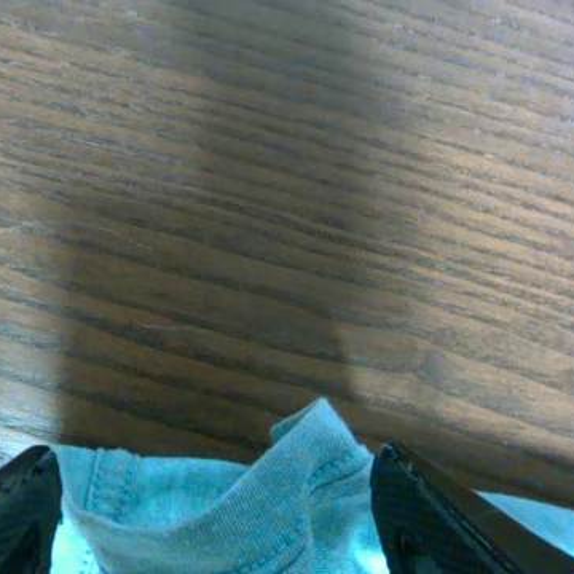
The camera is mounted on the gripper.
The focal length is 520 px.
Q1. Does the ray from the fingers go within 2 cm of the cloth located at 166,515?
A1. no

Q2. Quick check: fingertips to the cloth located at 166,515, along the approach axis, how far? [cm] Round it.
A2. 2

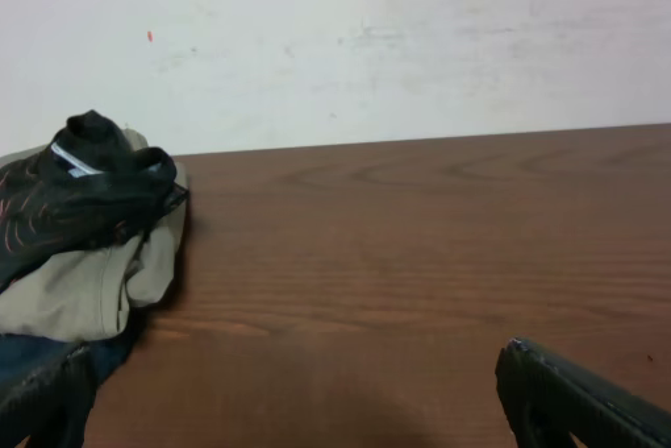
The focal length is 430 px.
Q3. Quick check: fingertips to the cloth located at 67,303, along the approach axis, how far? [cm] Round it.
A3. 15

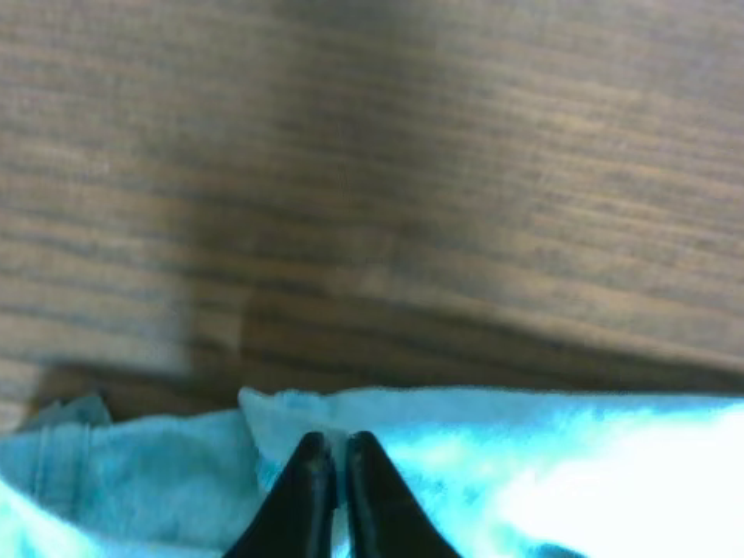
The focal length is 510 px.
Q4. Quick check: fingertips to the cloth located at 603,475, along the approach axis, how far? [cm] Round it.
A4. 4

